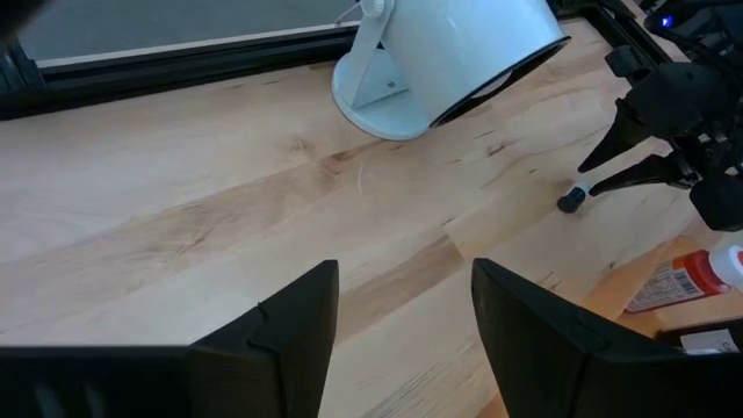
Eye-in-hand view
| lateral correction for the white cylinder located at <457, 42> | Right 40 millimeters. |
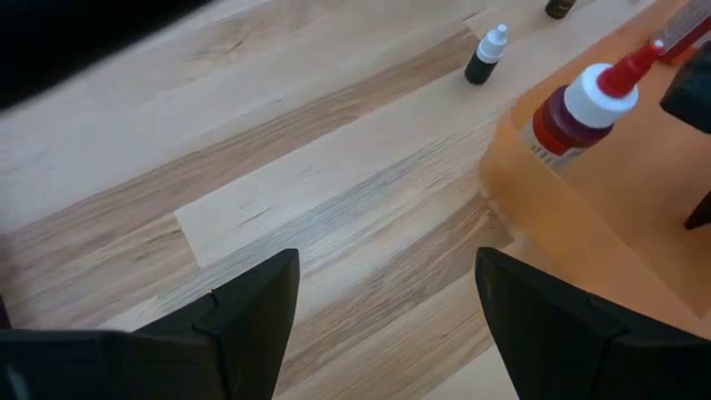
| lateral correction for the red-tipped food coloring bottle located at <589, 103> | Right 99 millimeters. |
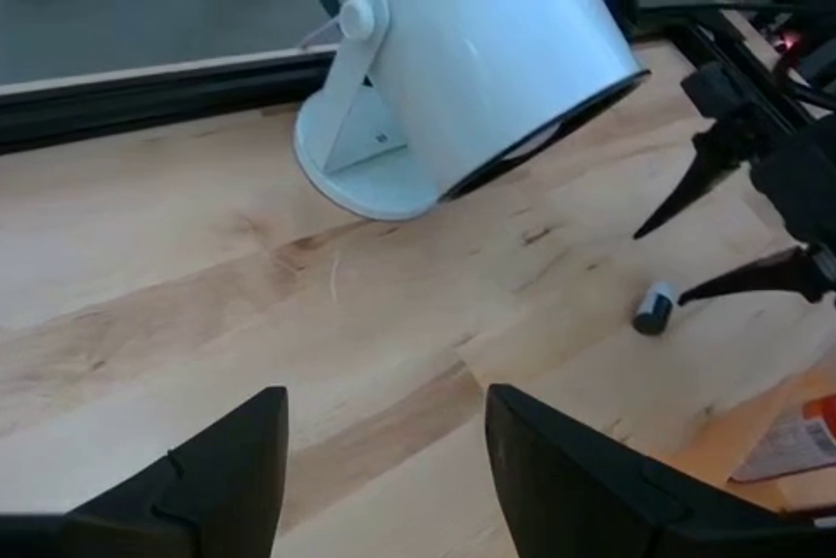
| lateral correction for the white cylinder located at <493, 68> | Right 51 millimeters. |
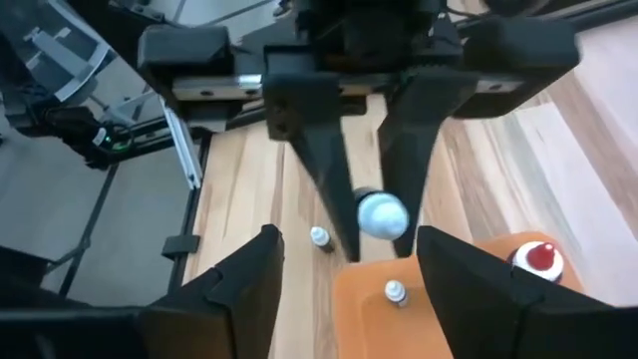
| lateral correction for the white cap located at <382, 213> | Right 13 millimeters. |
